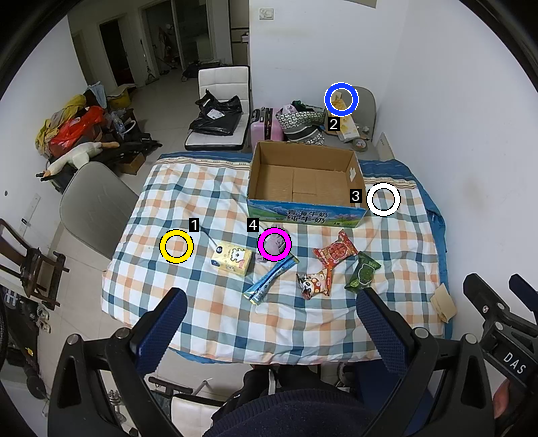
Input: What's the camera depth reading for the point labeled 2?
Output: around 46.5 inches
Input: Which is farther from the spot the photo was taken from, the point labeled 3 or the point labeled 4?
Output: the point labeled 3
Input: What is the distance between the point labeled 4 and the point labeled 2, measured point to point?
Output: around 48.9 inches
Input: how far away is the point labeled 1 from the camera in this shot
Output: around 21.5 inches
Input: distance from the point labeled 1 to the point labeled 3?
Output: around 26.9 inches
